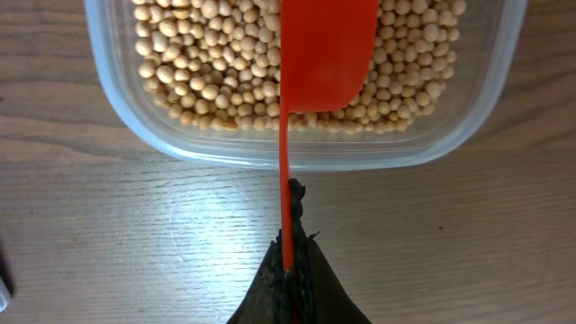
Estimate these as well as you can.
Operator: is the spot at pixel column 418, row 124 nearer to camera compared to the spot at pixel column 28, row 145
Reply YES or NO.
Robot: YES
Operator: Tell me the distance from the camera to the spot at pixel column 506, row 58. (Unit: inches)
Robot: 4.5
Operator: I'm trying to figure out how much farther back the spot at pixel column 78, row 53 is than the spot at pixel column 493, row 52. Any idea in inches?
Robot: 2.2
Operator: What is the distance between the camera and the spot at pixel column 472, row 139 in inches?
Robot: 8.0
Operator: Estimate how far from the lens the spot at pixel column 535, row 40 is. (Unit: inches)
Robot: 7.2
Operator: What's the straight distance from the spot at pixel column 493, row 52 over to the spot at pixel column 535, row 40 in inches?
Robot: 4.2
